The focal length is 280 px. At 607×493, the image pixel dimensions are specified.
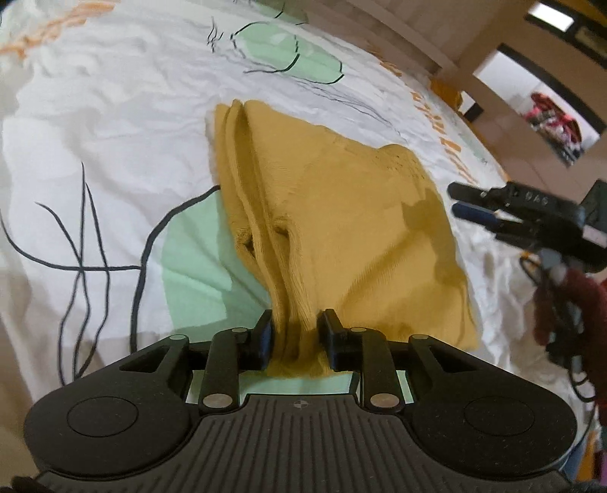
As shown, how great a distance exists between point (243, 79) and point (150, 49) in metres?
0.136

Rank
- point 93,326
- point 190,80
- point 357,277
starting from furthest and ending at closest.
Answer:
point 190,80, point 357,277, point 93,326

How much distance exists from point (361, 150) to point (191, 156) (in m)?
0.144

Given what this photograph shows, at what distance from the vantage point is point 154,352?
81 mm

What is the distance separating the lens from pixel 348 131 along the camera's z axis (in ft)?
1.121

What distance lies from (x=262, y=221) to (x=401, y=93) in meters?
0.670

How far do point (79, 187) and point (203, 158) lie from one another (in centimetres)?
9.4

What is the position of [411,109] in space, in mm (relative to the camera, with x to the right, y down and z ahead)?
(261, -337, 561)

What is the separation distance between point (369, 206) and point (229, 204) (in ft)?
0.319

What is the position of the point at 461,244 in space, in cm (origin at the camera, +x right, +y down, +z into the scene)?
(20.3, -1.1, 31.3)

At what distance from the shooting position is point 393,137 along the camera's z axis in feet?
1.331

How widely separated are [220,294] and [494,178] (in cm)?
81.9

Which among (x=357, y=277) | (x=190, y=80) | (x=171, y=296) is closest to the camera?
(x=171, y=296)

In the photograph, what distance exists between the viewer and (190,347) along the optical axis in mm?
90

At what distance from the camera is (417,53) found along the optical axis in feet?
3.383

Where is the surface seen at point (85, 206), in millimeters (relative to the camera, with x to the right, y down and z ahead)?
(-118, -26, 121)

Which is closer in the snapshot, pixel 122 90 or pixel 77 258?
pixel 77 258

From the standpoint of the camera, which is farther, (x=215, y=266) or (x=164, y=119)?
(x=164, y=119)

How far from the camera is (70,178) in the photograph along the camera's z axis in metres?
0.120

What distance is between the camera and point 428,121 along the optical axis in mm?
577

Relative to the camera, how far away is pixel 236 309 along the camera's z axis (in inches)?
5.49

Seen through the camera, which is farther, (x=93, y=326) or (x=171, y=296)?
(x=171, y=296)

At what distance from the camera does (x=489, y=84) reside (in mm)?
1064
